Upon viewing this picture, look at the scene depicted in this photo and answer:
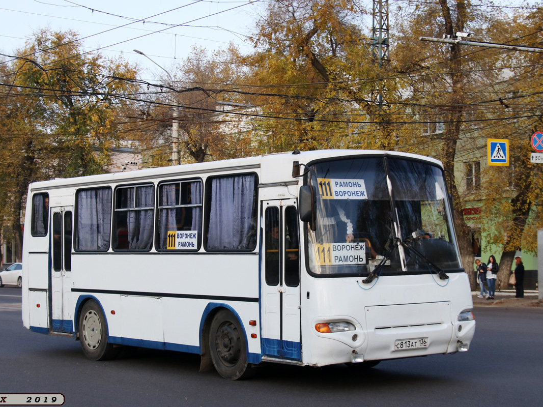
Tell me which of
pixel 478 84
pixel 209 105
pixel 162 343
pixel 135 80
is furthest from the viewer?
pixel 209 105

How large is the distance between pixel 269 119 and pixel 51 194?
19.1m

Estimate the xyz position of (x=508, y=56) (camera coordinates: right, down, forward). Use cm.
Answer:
(895, -557, 2677)

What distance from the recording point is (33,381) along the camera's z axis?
368 inches

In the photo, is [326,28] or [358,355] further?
[326,28]

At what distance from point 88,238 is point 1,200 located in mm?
39135

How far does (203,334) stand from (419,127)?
20.7 meters

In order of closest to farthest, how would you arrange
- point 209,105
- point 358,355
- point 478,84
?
point 358,355 → point 478,84 → point 209,105

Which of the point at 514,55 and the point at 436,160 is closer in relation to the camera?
the point at 436,160

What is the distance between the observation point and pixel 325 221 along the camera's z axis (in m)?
8.14

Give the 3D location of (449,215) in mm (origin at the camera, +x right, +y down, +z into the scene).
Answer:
(2284, 160, 9091)

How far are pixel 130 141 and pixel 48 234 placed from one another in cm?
3849

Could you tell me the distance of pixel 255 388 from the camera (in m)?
8.52

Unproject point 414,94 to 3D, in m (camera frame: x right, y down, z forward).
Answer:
(5.79, -4.40, 28.62)

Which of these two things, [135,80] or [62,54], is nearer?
[135,80]

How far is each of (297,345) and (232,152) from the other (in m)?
32.7

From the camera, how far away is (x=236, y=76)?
43.0 meters

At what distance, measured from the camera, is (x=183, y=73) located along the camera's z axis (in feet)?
142

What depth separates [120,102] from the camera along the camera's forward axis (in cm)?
4336

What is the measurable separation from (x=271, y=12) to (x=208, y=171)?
73.7ft

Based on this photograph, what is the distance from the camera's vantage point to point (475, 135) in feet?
105

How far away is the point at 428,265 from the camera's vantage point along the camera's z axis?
8478 mm

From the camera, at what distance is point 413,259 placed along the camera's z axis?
8406 millimetres
